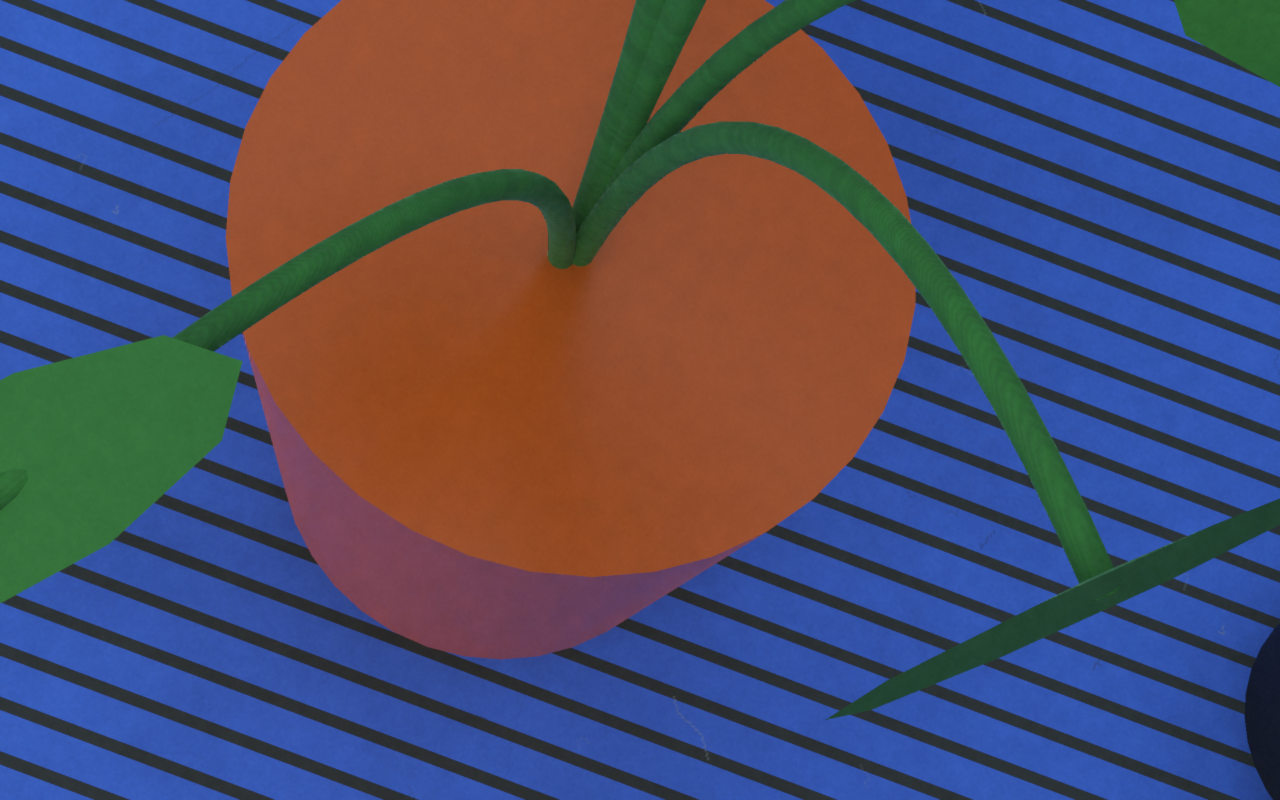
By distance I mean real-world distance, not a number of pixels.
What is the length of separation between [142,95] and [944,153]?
137mm

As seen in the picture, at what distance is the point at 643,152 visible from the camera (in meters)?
0.50

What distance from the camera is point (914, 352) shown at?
63.5 cm

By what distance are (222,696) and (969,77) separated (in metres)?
0.17

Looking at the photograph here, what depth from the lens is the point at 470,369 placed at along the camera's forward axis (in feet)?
1.72

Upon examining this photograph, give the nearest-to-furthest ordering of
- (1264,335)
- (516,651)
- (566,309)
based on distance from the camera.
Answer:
(566,309)
(516,651)
(1264,335)

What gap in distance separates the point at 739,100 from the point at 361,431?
0.250 feet

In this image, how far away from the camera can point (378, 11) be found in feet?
1.77

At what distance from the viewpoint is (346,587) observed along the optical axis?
0.59m

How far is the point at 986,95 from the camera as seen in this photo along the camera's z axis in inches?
25.76

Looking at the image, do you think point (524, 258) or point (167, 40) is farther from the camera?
point (167, 40)

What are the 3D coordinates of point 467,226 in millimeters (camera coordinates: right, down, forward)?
(-24, -24, 532)

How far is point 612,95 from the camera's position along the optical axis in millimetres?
492

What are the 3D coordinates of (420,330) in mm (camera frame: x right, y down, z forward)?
(-31, -10, 525)

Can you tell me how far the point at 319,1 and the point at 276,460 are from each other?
0.272ft

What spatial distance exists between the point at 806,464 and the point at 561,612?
48mm

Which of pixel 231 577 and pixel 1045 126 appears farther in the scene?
pixel 1045 126

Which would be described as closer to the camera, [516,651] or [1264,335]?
[516,651]

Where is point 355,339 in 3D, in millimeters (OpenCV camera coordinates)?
(-39, -8, 523)

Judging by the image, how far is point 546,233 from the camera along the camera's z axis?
533 millimetres

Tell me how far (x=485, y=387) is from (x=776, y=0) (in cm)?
15.4

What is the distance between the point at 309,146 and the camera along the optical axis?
0.53 m

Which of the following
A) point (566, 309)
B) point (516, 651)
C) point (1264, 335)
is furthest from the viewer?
point (1264, 335)
